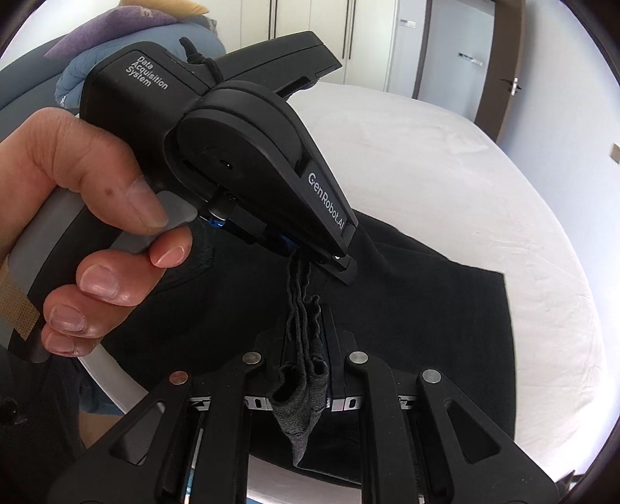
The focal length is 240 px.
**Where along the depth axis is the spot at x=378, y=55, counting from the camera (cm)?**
185.5 cm

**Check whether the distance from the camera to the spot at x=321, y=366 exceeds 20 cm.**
no

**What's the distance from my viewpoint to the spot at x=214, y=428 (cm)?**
4.4 cm

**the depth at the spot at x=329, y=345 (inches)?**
3.4 in

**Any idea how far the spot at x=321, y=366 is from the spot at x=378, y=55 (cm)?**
287.5 cm

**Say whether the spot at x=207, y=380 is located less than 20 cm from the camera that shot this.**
yes

